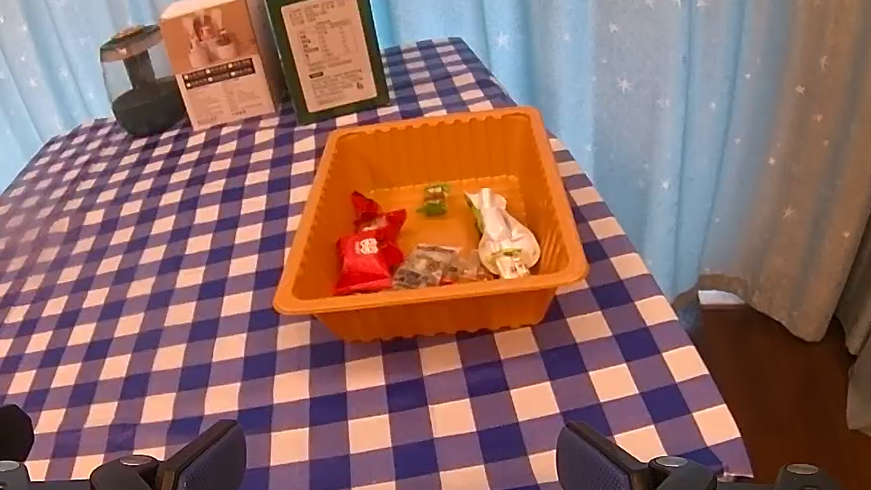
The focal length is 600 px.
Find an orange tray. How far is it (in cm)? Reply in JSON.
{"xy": [503, 152], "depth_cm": 59.2}
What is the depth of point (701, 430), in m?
0.345
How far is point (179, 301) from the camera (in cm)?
54.1
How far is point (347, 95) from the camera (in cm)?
76.5
